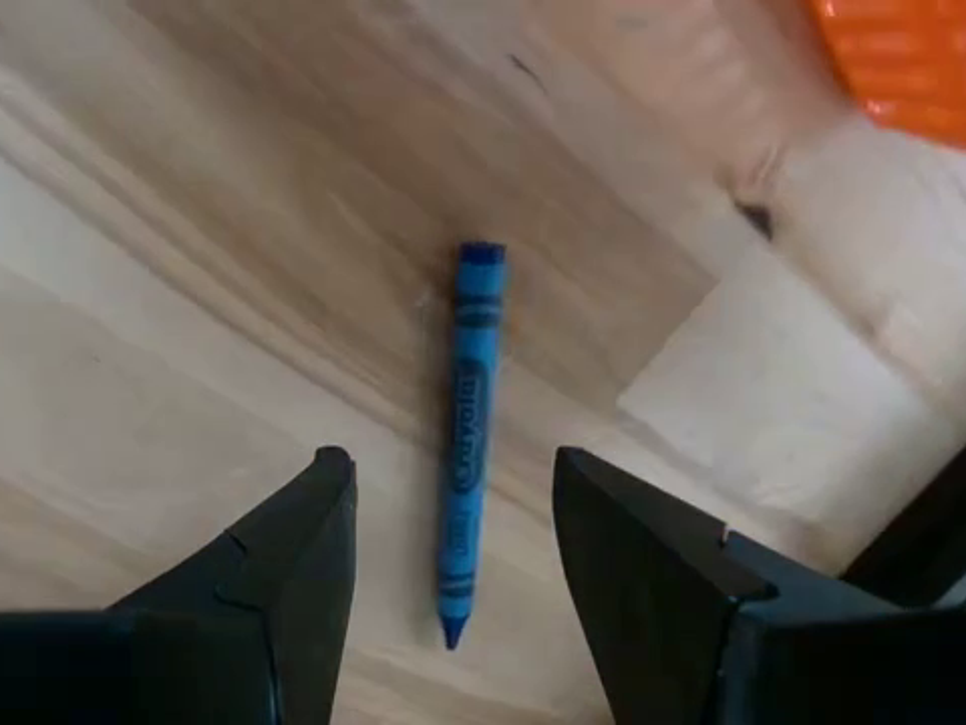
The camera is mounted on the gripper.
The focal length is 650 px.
Query: What is the fingertip distance to the lone blue crayon at pixel x=459, y=436 in inches? Digits only.
Result: 0.9
